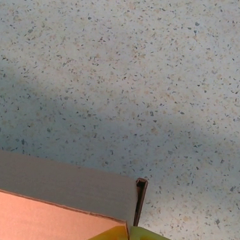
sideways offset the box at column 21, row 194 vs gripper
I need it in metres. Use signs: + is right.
-0.042
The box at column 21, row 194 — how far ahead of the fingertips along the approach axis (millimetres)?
7
